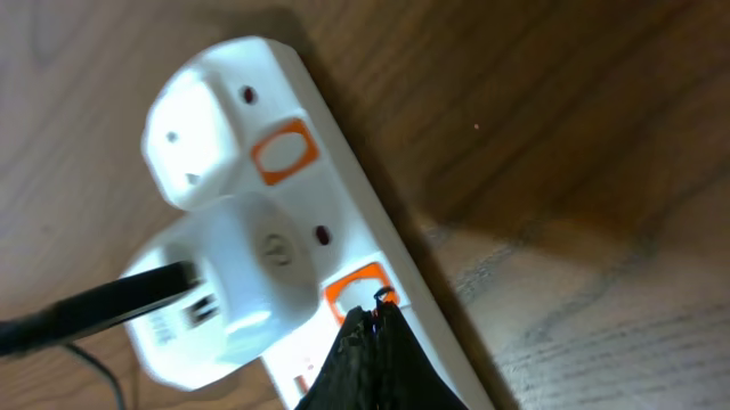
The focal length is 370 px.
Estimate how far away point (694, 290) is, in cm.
9.6
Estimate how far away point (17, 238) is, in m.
0.297
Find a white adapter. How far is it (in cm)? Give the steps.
Pixel: (246, 152)
Endpoints: (135, 347), (383, 209)
Size in the image = sqrt((383 - 135)**2 + (347 - 209)**2) = 284 px
Actual size ~ 9.4 cm
Depth = focal length * actual size / size in the image = 370 * 9.4 / 284 = 12.2 cm
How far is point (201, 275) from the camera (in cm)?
9.9
